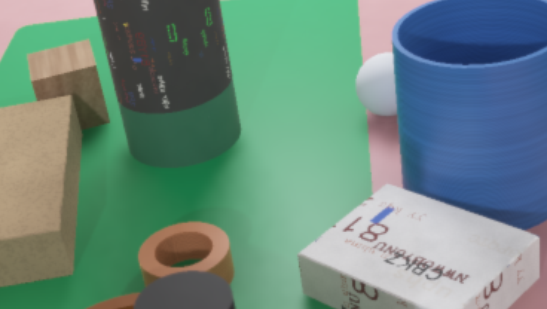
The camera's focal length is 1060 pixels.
Is the block at <70, 79> or is the mug at <497, 110> the farther one from the camera?
the block
Depth of pixel <418, 232> from the viewer?
roughly 0.537 m
I need to know if pixel <518, 31> is closer than 0.83 m to the camera.
yes
Work out how far pixel <393, 170> is from the camera's viewpoint.
roughly 0.639 m
